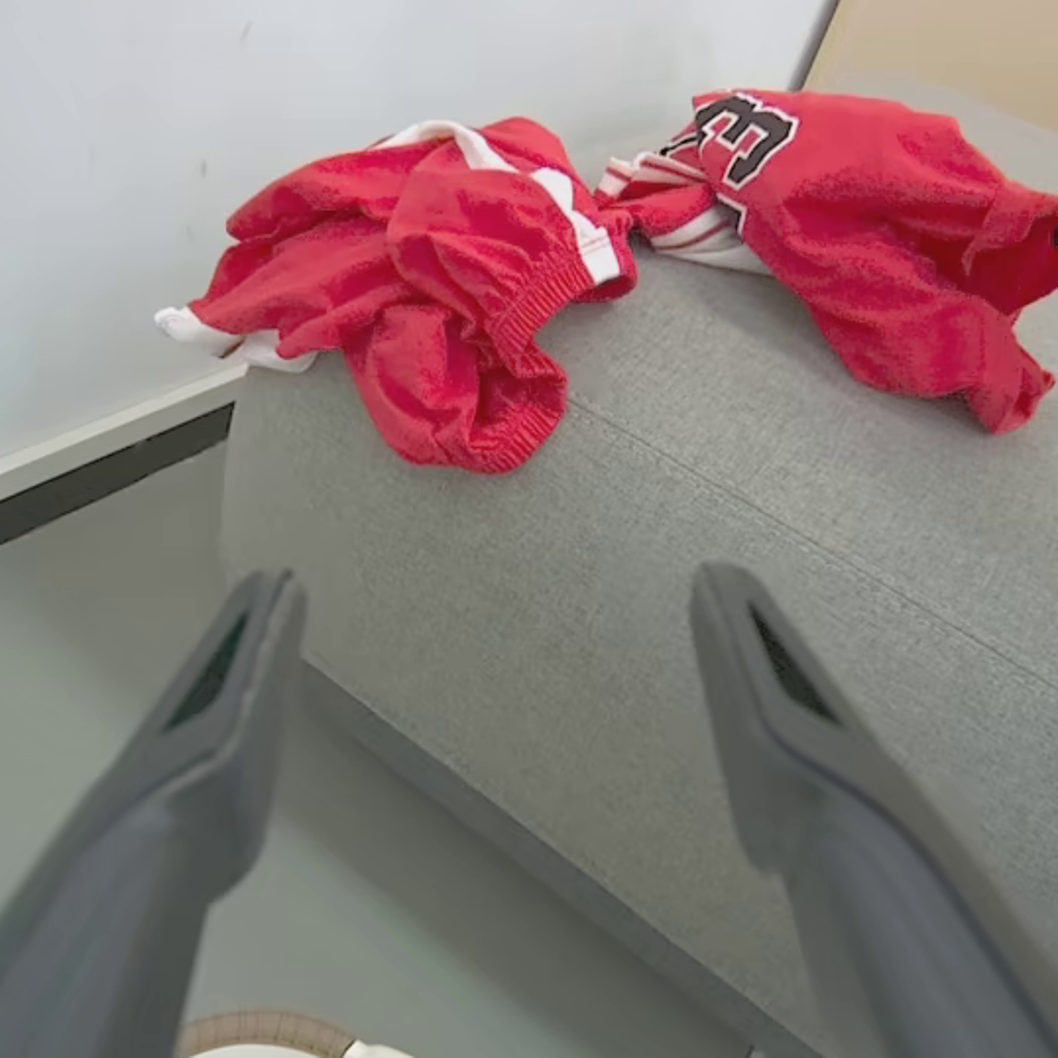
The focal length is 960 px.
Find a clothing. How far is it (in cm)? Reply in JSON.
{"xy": [830, 189], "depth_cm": 42.5}
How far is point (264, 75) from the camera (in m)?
0.700
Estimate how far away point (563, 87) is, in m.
1.064
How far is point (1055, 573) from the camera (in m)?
0.392
